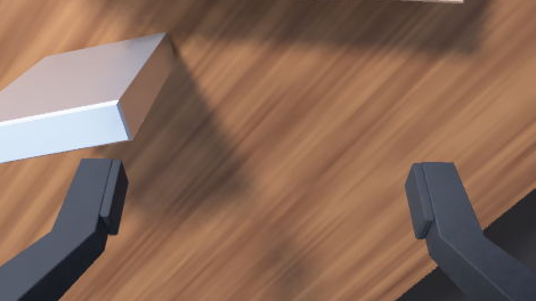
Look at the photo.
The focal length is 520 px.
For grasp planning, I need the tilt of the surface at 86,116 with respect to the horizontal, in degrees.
0
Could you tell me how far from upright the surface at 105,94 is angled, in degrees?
0
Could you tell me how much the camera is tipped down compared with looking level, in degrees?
62
